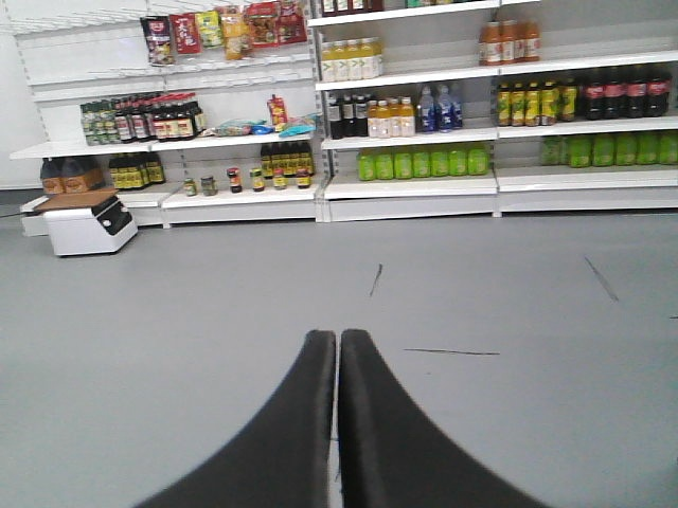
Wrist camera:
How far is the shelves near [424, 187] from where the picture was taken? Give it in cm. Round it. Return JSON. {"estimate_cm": 273}
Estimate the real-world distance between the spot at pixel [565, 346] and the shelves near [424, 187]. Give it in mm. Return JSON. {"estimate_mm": 1272}
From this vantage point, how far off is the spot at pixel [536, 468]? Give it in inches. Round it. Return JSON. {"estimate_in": 49}
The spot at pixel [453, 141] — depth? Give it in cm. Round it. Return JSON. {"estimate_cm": 264}
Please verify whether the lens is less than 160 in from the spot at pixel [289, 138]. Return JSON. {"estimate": true}
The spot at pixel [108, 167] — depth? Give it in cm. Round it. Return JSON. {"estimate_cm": 336}
